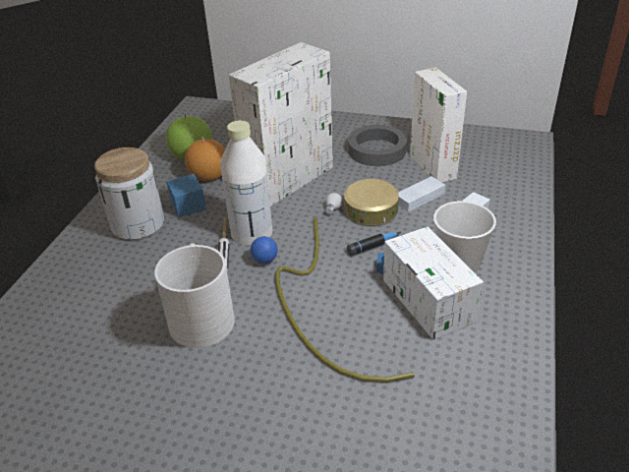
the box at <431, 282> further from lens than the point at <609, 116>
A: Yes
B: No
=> B
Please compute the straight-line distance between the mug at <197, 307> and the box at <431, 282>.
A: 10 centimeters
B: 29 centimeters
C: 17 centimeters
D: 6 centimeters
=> B
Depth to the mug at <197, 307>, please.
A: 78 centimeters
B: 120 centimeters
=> A
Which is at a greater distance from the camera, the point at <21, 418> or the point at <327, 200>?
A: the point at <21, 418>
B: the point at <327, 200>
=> B
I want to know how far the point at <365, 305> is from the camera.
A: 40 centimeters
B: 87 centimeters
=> B
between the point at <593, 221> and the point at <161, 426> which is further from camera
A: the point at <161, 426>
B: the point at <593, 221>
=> B
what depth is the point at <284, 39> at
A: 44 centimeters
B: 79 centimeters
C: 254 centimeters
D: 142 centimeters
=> D
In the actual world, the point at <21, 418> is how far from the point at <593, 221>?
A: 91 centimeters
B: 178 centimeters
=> B
